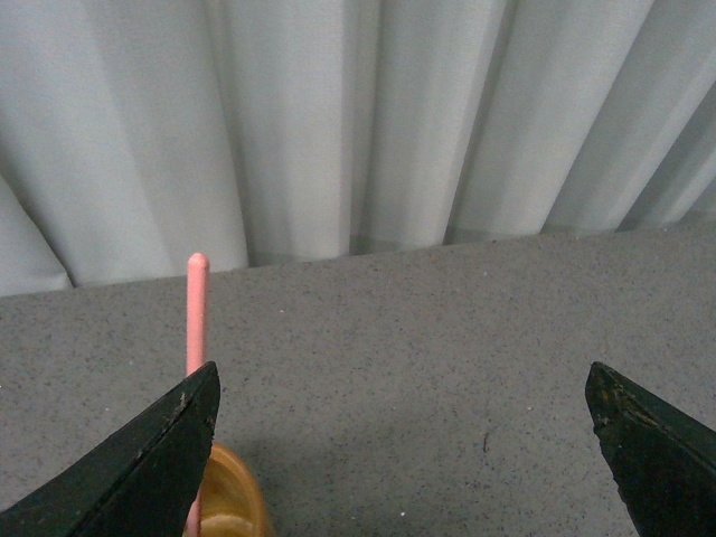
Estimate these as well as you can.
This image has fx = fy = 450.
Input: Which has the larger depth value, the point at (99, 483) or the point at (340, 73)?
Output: The point at (340, 73).
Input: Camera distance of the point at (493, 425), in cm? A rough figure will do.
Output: 36 centimetres.
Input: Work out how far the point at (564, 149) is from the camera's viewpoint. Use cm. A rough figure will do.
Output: 45 centimetres.
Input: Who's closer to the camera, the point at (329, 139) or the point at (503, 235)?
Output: The point at (329, 139).
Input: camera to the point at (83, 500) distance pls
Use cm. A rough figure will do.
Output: 6 centimetres.
